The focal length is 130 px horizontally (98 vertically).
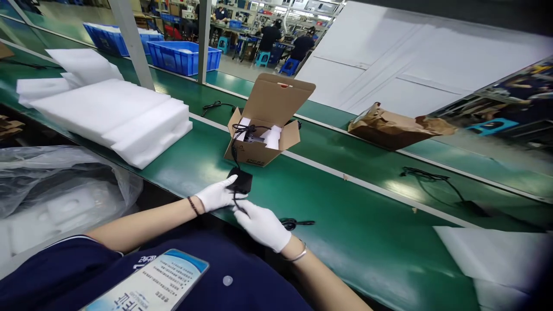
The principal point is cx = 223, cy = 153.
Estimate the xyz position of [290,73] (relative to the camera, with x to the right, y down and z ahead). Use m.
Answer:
(1.814, -2.865, 3.628)

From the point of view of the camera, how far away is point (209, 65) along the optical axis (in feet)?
3.571

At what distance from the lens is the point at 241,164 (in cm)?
50.3

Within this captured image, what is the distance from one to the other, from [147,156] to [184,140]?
242 millimetres

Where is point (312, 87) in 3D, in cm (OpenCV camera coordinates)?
(22.4, -22.0, 33.9)

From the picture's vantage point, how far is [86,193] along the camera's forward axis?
2.283 ft

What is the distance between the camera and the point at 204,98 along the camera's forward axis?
1.014m

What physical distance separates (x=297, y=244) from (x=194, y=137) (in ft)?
1.855

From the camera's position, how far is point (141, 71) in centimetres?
56.6

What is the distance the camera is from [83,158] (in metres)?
0.501

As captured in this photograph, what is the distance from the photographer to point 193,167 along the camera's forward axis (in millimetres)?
605

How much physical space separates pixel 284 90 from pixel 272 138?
0.175 metres

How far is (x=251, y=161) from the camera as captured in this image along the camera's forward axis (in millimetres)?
480

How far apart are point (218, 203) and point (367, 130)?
0.976 m

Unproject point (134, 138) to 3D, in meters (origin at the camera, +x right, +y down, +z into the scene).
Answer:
(-0.228, -0.050, 0.343)

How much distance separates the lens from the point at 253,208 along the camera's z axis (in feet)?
0.961
